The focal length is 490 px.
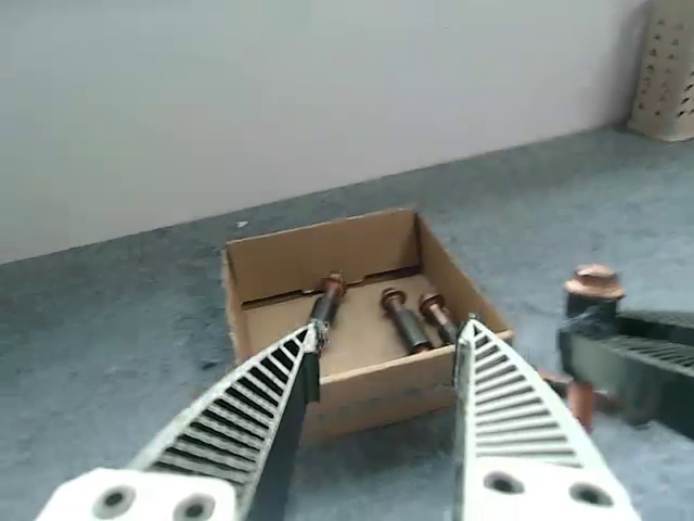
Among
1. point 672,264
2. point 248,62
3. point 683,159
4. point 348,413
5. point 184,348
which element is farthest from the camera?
point 683,159

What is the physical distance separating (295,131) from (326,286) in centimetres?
18.9

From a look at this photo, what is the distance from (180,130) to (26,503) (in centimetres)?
31.2

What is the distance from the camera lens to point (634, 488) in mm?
250

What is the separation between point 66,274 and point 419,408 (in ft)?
1.103

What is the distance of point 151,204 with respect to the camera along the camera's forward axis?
0.478 meters

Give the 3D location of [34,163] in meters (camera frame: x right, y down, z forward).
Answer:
(-0.270, -0.083, 0.423)

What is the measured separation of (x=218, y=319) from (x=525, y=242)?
0.268 m

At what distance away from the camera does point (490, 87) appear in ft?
1.754

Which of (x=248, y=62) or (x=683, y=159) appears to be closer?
(x=248, y=62)

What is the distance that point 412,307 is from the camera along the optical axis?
1.210 ft

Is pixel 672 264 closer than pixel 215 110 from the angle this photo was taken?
Yes

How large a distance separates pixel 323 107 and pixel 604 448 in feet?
1.217

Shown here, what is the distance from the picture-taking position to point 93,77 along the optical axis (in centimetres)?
40.4

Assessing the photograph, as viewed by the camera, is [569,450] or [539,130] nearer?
[569,450]

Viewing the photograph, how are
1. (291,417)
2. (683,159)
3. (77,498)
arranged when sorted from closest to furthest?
1. (77,498)
2. (291,417)
3. (683,159)

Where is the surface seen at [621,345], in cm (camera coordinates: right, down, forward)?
(9.5, 2.9, 17.0)

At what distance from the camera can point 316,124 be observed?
490 mm

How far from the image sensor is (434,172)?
0.549 meters

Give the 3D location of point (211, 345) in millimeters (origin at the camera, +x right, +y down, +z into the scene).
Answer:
(-98, 62, 355)

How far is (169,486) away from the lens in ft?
0.242

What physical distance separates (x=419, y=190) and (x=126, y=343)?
31.5cm

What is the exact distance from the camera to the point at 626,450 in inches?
10.56
